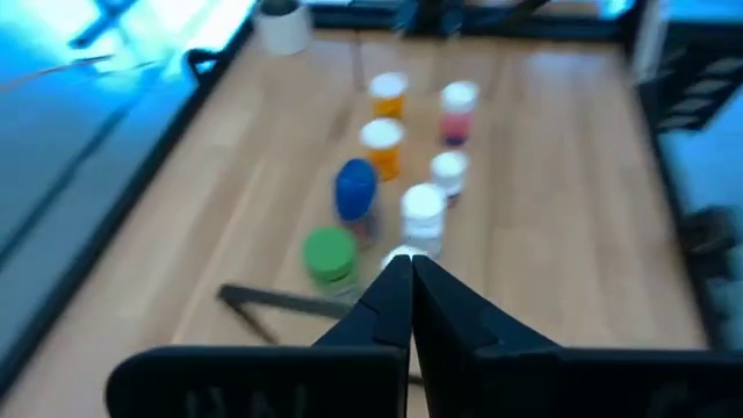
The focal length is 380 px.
Question: From this photo, how wide is the pink bottle @ (460, 92)?
Answer: about 37mm

Question: Quick one: depth of the blue-capped bottle @ (356, 180)?
Answer: about 367mm

Question: Looking at this picture, how long is the pink bottle @ (460, 92)?
Answer: about 82mm

